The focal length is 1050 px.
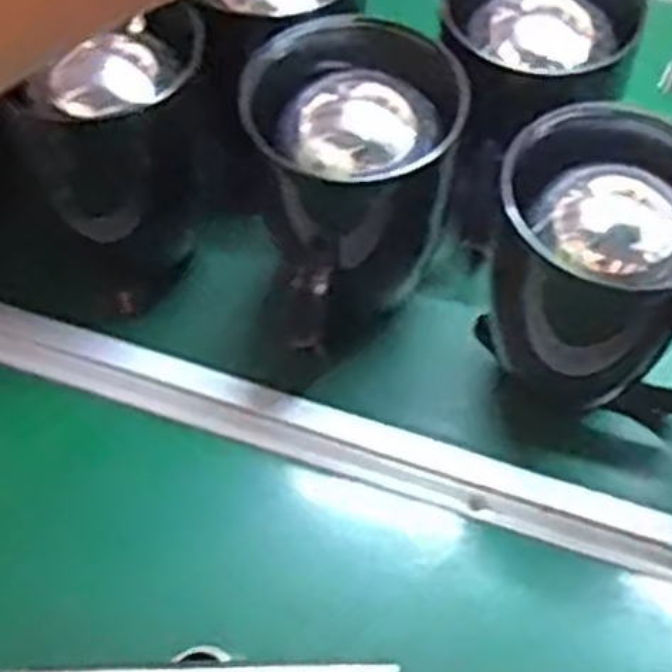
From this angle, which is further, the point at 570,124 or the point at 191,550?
the point at 191,550

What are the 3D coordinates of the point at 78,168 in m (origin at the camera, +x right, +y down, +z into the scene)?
(-0.161, -0.105, 0.667)

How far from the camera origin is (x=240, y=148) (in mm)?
689

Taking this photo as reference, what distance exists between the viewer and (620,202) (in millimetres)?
586

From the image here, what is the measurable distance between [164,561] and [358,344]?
7.57 inches

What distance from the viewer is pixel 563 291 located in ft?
1.902

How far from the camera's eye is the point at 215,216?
2.378ft

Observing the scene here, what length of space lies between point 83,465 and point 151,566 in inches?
3.15

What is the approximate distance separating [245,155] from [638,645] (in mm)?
392

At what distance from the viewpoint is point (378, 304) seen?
2.333 feet

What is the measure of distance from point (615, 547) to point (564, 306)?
0.163m

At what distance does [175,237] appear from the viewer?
727 mm

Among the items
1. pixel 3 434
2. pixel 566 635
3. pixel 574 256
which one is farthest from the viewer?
pixel 3 434

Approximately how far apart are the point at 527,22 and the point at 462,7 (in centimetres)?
4.4

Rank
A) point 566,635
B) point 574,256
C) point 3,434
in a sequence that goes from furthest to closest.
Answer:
point 3,434, point 566,635, point 574,256

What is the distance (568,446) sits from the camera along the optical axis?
2.309ft

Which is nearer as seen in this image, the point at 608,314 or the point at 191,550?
the point at 608,314

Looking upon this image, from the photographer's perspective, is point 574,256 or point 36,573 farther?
point 36,573

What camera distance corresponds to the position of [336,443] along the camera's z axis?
67.7 cm

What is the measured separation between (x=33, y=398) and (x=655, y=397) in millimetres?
403

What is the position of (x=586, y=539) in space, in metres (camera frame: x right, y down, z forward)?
(0.155, 0.126, 0.648)

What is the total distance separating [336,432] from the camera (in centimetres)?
68.0

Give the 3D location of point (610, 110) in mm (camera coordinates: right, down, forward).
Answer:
(152, -125, 573)
